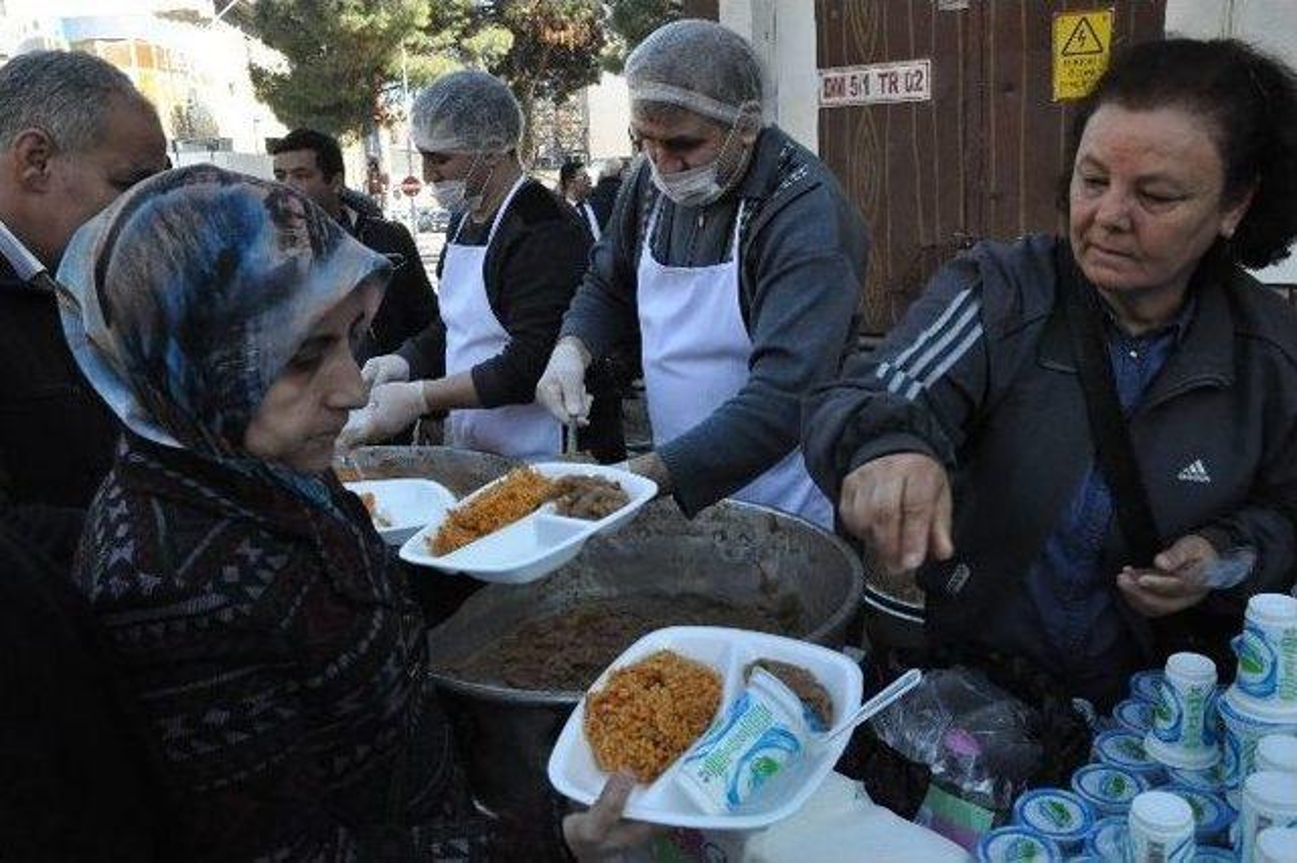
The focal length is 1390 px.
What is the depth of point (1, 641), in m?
0.995
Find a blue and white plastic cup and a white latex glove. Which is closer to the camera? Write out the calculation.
Blue and white plastic cup: pixel (746, 746), depth: about 116.5 cm
White latex glove: pixel (384, 414), depth: about 210.2 cm
Compare the depths: 116.5 < 210.2
Closer to the camera: blue and white plastic cup
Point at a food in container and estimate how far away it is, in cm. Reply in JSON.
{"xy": [651, 714], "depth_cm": 123.7}
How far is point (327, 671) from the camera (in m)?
1.088
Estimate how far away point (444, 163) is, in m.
2.222
